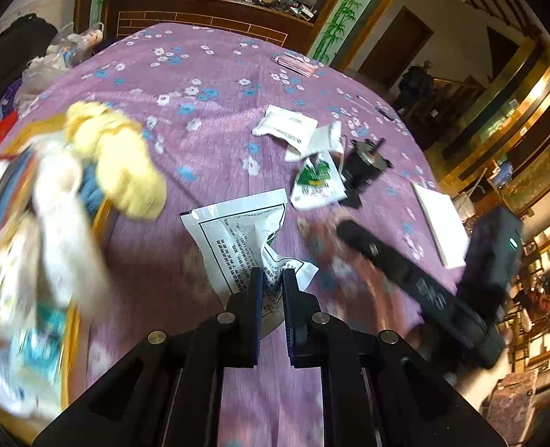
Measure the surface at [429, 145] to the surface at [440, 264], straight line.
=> around 2253 mm
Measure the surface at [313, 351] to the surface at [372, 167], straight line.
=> around 255 mm
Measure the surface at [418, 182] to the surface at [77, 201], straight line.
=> around 560 mm
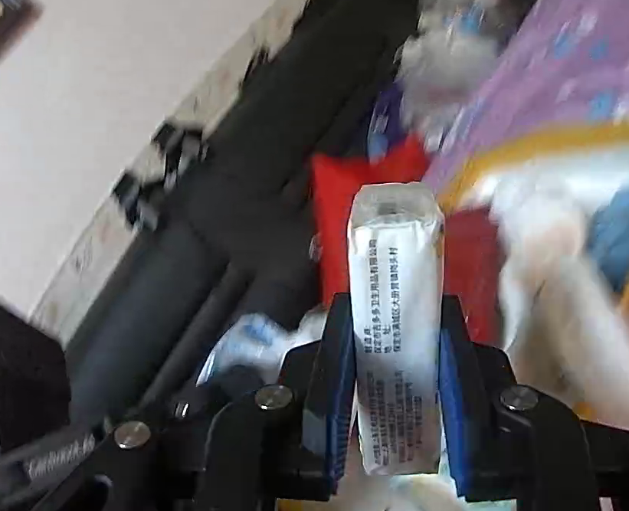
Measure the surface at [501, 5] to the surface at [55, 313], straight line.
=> around 1517 mm
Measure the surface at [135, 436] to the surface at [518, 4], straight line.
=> around 1345 mm
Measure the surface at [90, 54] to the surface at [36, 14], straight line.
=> around 234 mm
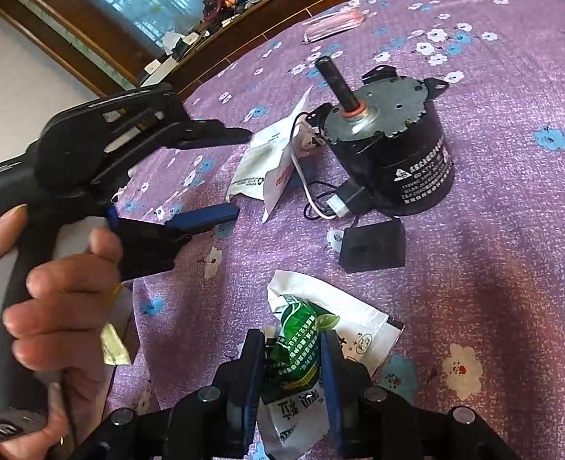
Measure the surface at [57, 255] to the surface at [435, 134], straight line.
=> around 182 mm
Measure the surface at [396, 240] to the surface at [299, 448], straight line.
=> around 106 mm
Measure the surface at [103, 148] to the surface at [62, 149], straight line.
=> around 24 mm
